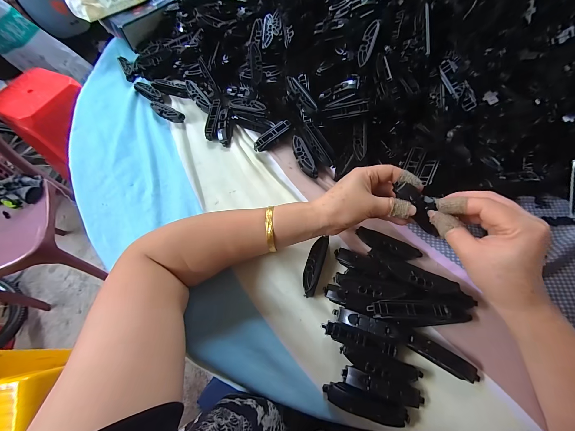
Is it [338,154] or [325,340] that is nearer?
[325,340]

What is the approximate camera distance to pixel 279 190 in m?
0.360

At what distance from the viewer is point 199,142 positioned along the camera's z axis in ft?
1.359

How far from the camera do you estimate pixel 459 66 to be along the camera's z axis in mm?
313

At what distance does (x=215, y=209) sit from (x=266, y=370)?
218 mm

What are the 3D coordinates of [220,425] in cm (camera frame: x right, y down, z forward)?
(-4.9, 15.4, 17.7)

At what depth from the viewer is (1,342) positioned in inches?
42.14

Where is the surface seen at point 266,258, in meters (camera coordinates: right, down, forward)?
(-0.028, 0.055, 0.313)

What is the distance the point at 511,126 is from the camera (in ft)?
0.974

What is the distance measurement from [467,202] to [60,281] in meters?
1.750

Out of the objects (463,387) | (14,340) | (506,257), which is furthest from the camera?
(14,340)

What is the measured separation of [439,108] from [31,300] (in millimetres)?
1859

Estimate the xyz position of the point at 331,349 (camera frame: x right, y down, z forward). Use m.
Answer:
(0.048, 0.149, 0.268)

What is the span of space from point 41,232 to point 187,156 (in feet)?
2.773

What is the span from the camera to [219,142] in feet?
1.337

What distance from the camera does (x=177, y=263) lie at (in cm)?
25.6

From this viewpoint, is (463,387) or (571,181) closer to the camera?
(463,387)

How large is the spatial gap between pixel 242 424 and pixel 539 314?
0.261 meters

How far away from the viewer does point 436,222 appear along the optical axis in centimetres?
25.2

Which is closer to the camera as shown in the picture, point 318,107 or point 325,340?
point 325,340

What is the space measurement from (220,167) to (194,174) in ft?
0.134

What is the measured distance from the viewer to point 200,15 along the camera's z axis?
0.428 meters

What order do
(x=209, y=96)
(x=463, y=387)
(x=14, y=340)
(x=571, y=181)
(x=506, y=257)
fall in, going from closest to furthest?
(x=506, y=257) → (x=463, y=387) → (x=571, y=181) → (x=209, y=96) → (x=14, y=340)
